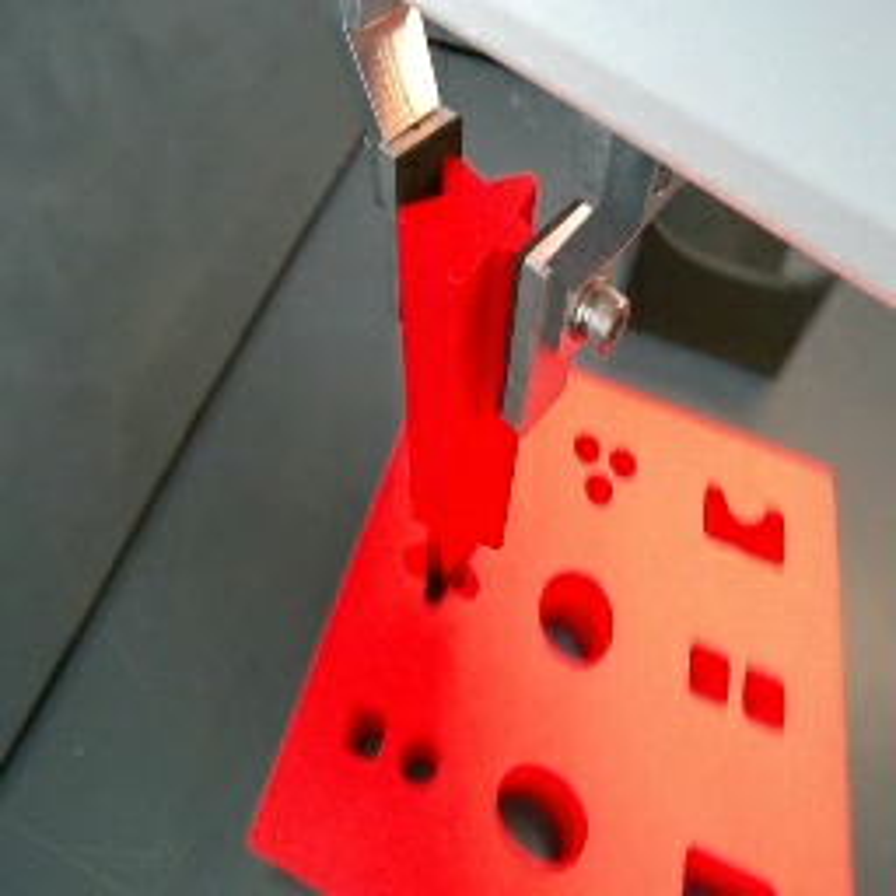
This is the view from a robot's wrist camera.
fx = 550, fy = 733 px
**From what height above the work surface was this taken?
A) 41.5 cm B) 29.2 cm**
B)

